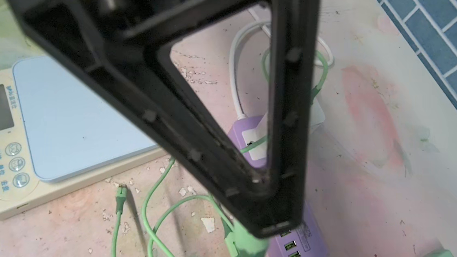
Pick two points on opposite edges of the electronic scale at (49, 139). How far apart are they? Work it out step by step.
Actual size ≈ 13.3 cm
Edges: (25, 59), (75, 189)
Apparent size = √((75 - 25)² + (189 - 59)²) = 139 px
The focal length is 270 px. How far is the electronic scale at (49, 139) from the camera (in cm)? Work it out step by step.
Depth = focal length · actual size / apparent size = 270 · 13.3 / 139 = 25.8 cm
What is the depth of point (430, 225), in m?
0.37
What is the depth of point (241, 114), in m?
0.36
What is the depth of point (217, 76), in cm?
37.7
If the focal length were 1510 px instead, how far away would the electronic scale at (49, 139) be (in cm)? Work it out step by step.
Depth = focal length · actual size / apparent size = 1510 · 13.3 / 139 = 144.5 cm
